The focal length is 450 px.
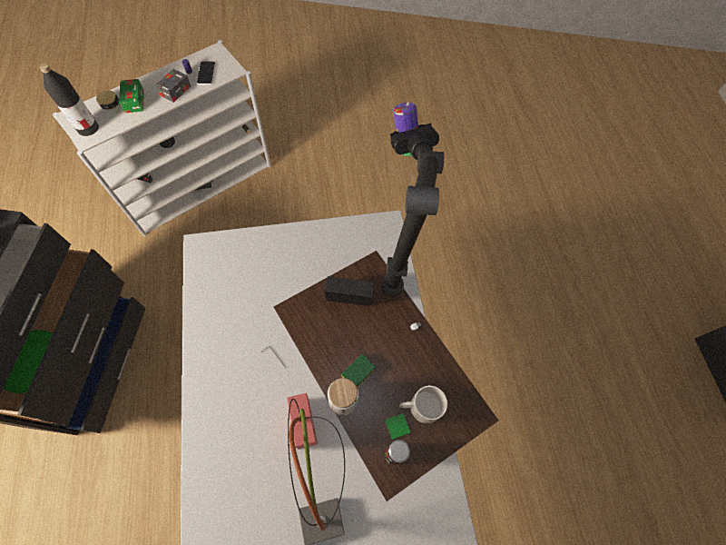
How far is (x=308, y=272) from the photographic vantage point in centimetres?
146.6

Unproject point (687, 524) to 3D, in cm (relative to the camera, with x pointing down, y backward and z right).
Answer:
(109.4, -194.9, 141.0)

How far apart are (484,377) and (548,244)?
0.874m

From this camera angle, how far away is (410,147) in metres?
1.161

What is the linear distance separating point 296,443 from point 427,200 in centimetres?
72.2

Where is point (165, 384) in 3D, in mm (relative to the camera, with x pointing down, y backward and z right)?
(529, -2116, -931)

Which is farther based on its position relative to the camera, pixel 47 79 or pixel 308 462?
pixel 47 79

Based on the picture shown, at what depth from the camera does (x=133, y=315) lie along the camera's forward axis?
7.054 feet

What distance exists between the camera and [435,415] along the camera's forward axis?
4.214 feet

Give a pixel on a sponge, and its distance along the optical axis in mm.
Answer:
[358,370], 1311 mm

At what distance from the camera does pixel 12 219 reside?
59.44 inches

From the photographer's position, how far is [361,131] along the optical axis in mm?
2827

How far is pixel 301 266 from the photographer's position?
58.05 inches

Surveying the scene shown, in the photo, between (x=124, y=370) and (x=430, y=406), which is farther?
(x=124, y=370)

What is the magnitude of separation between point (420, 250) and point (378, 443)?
1.394 metres

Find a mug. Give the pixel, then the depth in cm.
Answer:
[427, 404], 129.7 cm

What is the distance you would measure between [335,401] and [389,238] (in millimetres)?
603

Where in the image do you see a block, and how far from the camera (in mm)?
(348, 291), 1360 mm

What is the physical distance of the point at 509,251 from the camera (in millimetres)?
2498

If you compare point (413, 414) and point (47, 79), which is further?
point (47, 79)

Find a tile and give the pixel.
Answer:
[397, 426]
